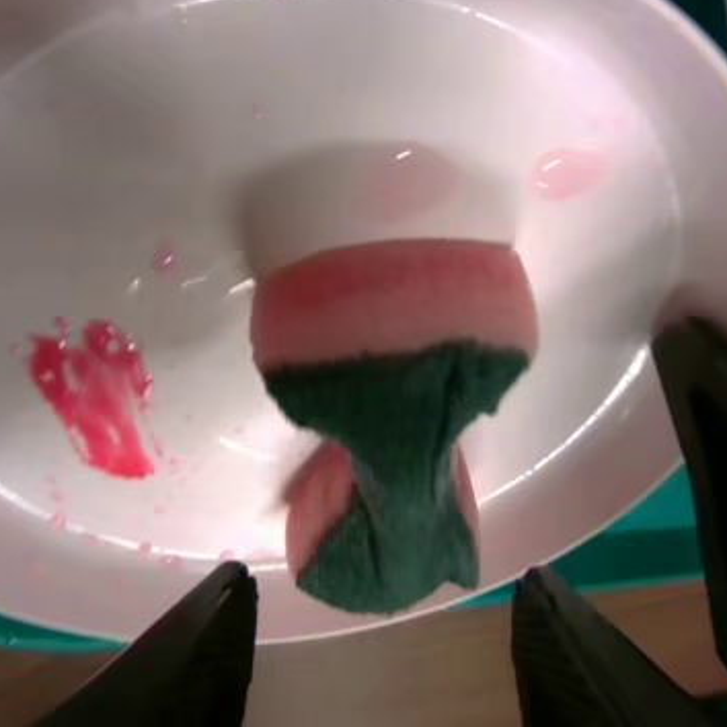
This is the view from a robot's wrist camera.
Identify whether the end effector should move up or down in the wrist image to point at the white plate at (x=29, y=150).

Up.

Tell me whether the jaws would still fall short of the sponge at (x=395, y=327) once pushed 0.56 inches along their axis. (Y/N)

Y.

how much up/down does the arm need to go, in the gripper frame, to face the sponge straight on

Up: 1.0 inches.

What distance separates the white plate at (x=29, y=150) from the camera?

3.9 inches.

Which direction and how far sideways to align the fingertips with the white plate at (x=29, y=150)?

Left: 2.1 inches.

